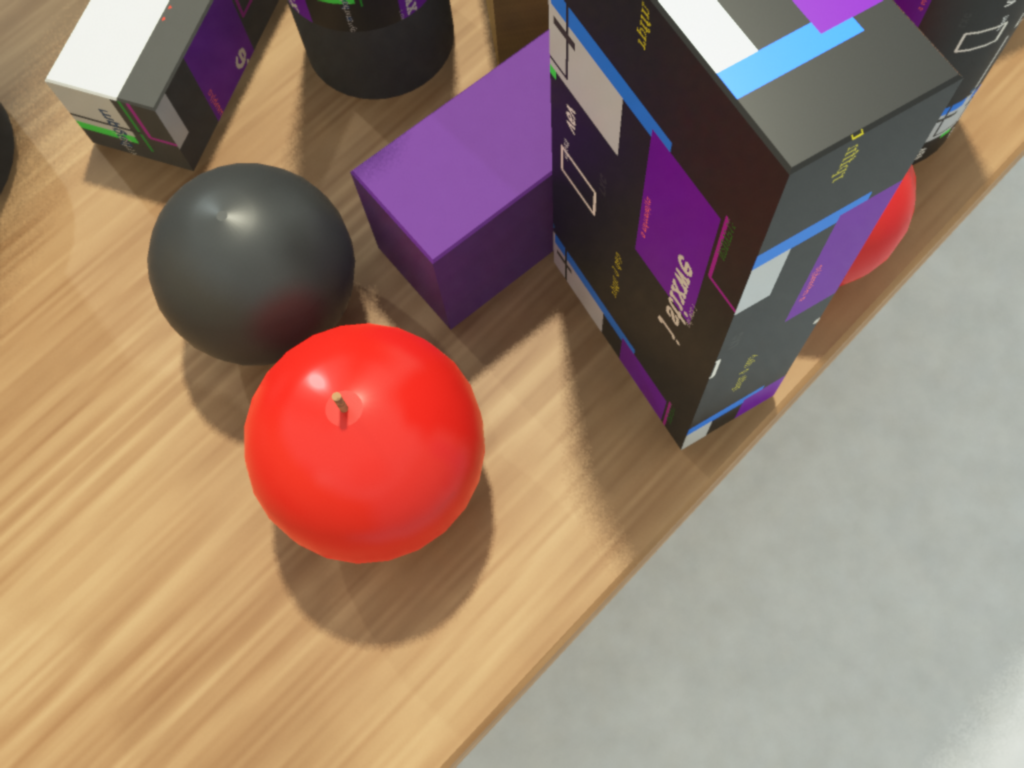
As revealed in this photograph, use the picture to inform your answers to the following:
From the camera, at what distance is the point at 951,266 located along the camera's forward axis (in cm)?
133.8

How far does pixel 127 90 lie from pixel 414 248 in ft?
0.410

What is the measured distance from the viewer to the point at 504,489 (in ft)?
1.121

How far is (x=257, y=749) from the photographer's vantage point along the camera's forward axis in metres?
0.317

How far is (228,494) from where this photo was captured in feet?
1.134

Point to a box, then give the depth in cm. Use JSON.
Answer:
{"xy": [726, 177], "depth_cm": 20.1}

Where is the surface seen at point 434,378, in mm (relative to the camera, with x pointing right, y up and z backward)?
(-22, 2, -294)

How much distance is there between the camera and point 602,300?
0.335 m

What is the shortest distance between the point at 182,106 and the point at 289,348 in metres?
0.109

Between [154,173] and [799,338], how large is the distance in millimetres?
251

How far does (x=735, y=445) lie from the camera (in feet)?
1.125

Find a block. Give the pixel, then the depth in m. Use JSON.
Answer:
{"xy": [469, 188], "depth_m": 0.319}

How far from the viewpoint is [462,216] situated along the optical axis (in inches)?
12.45

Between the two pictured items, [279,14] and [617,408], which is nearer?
[617,408]

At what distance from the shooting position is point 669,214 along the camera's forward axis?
0.240m

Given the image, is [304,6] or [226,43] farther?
[226,43]

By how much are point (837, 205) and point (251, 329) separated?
0.183 metres

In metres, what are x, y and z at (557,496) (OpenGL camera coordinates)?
(0.015, -0.038, -0.340)

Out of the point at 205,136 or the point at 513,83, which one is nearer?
the point at 513,83
